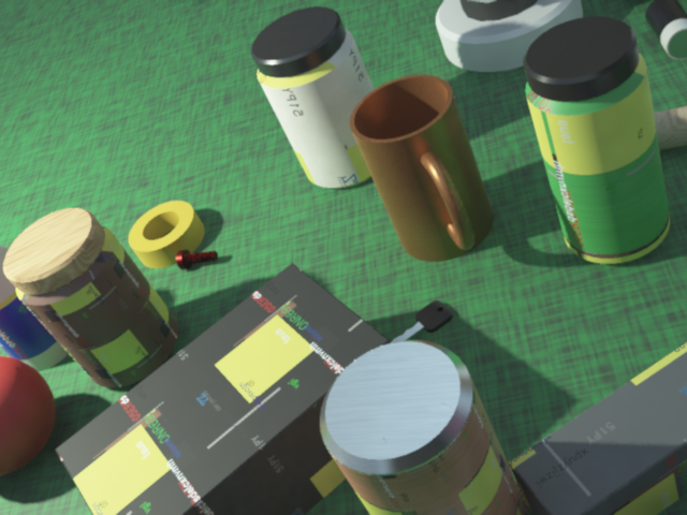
The depth of the jar at [91, 297] is 55.4 centimeters.
The camera depth at the mug at [421, 162] is 53.0 centimeters.
Looking through the camera, the key at [428, 320] is about 55.0 centimeters away.
The real-world distance between the jar at [91, 297] and the key at [428, 320] is approximately 20.8 centimeters.
